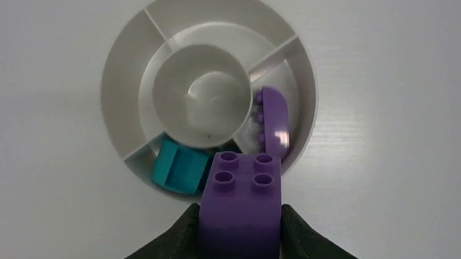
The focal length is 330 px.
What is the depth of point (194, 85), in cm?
28.2
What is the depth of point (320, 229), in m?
0.321
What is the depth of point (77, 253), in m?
0.330
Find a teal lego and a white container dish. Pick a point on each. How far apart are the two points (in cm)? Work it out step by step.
Teal lego: at (180, 168), depth: about 23.6 cm
White container dish: at (125, 69), depth: about 24.6 cm
Difference across the image: about 8.7 cm
Depth difference = 24.6 - 23.6 = 1.0 cm
Total distance = sqrt(difference across the image^2 + depth difference^2) = sqrt(8.7^2 + 1.0^2) = 8.8 cm
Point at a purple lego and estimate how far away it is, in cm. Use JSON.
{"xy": [242, 186], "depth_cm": 13.4}
